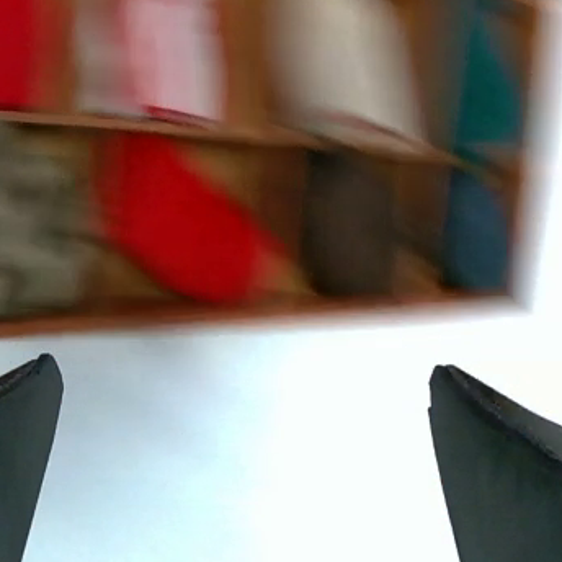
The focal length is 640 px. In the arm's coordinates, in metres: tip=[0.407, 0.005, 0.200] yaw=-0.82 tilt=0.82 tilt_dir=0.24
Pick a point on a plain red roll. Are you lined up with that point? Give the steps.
Plain red roll: at (196, 242)
Where the gripper would land, going straight down: (96, 281)
Error right in the image: about 0.044 m
Error up in the image: about 0.016 m
Image right, in the arm's axes = (cos(yaw), sin(yaw)) = (cos(-0.82), sin(-0.82)) = (0.682, -0.731)
Image up, in the arm's axes = (-sin(yaw), cos(yaw)) = (0.731, 0.682)
Move = error right * image right + error up * image up = 0.044 * (0.682, -0.731) + 0.016 * (0.731, 0.682) = (0.042, -0.021) m
New position = tip + move = (0.407, 0.005) + (0.042, -0.021) = (0.449, -0.016) m
Length of the move = sqrt(0.042^2 + (-0.021)^2) = 0.047 m
Lined up (within 0.02 m)? 0.047 >= 0.02, so no
